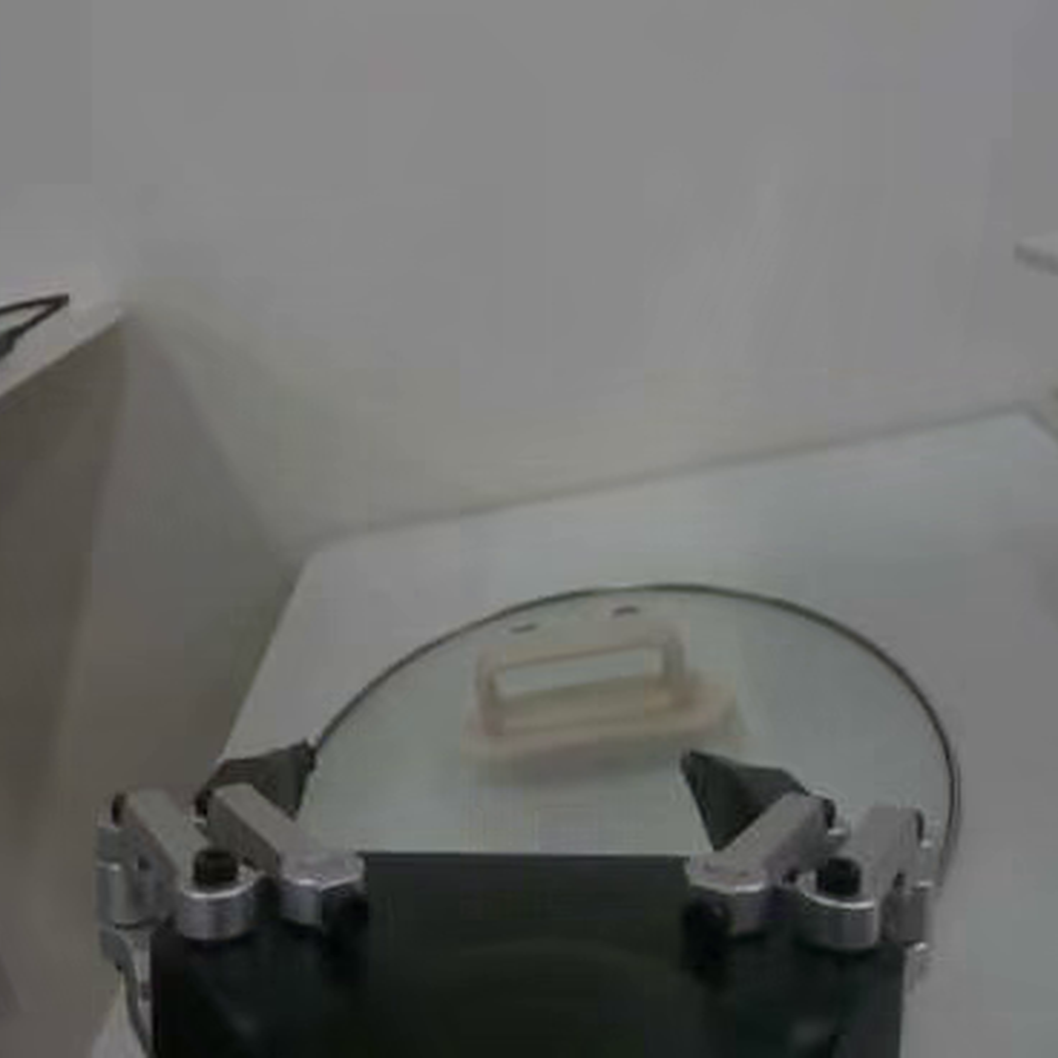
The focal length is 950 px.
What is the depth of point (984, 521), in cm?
50.5
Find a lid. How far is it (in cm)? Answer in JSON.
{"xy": [507, 748], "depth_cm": 38.6}
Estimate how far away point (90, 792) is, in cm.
79.2
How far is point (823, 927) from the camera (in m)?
0.146
